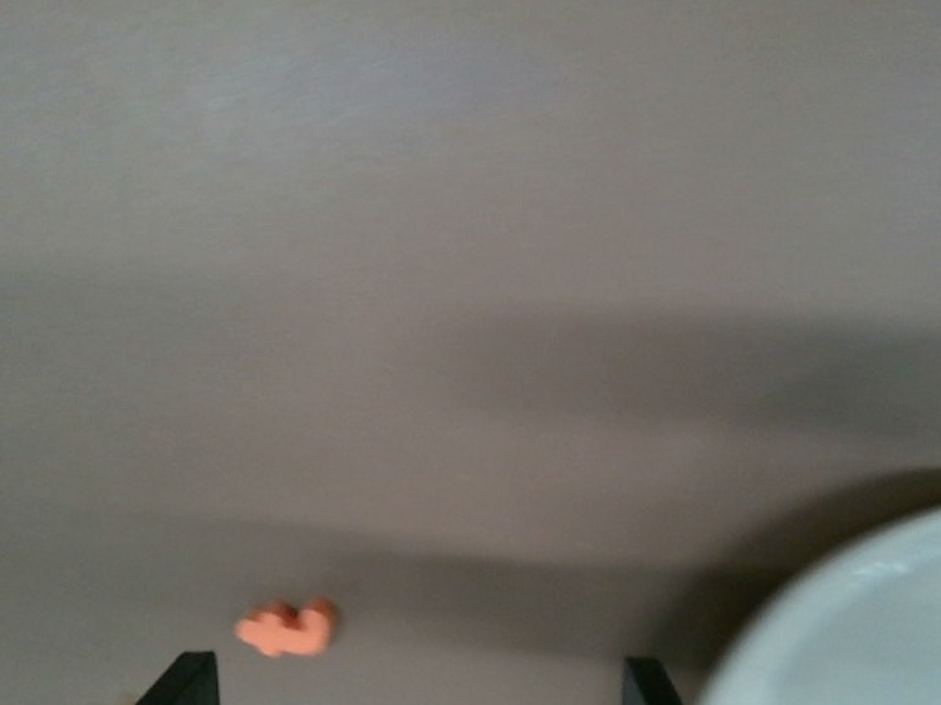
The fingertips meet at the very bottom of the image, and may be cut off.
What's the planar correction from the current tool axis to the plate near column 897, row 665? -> 14.4 centimeters to the right / 2.4 centimeters down
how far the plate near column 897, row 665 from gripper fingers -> 15.5 centimeters
